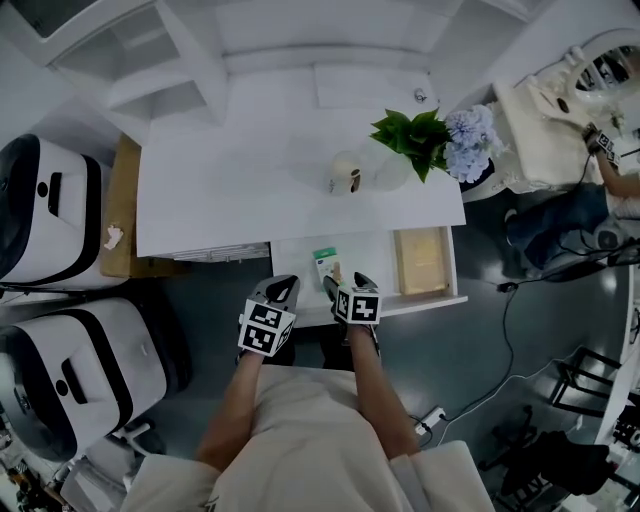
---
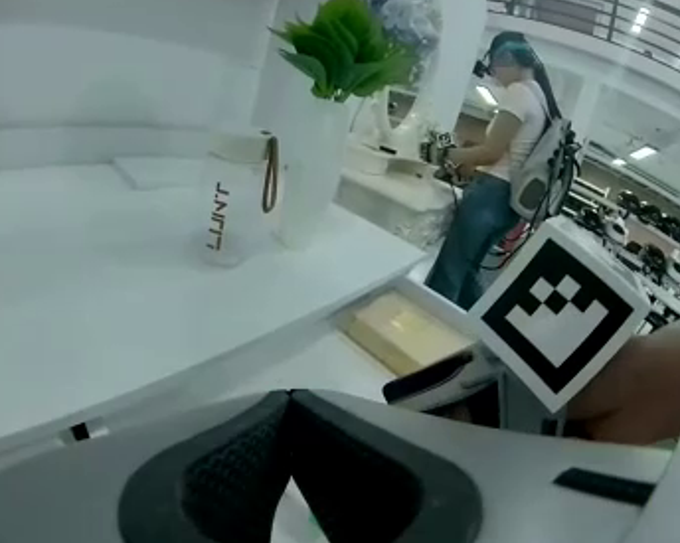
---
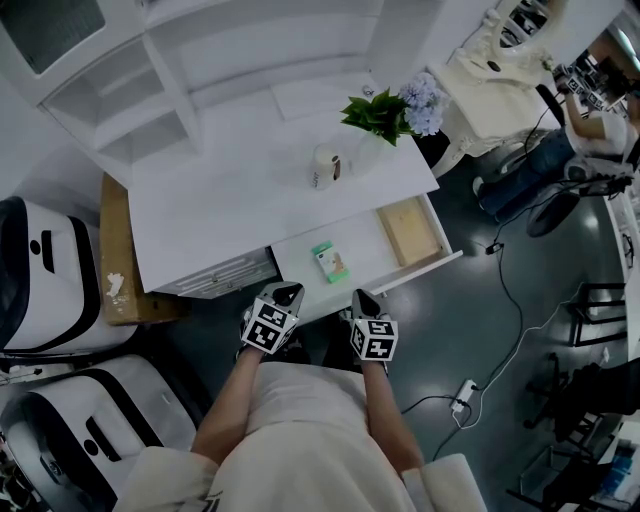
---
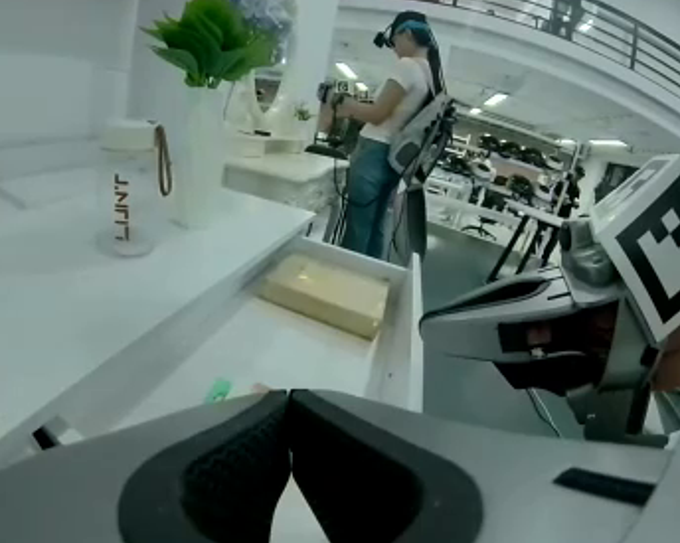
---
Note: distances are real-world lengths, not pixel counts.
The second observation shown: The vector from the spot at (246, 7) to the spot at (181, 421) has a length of 89.2 cm.
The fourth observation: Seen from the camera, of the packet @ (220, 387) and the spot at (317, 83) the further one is the spot at (317, 83).
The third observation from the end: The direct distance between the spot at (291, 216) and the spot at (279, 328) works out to 18.5 cm.
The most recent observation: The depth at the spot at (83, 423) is 22.1 cm.
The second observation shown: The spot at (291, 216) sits 40.8 cm from the camera.
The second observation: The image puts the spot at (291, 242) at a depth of 42.5 cm.
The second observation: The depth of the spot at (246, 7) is 57.1 cm.
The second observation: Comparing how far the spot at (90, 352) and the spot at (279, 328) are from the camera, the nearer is the spot at (90, 352).
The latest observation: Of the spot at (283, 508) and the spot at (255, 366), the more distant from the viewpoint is the spot at (255, 366).
